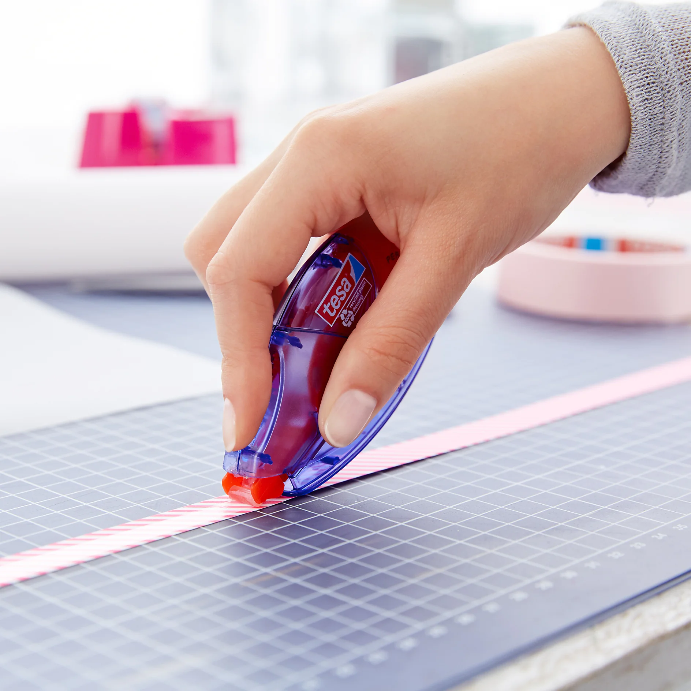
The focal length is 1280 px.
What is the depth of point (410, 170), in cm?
33.2
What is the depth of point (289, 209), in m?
0.34
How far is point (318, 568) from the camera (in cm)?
32.1
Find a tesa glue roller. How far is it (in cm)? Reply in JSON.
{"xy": [312, 365], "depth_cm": 34.7}
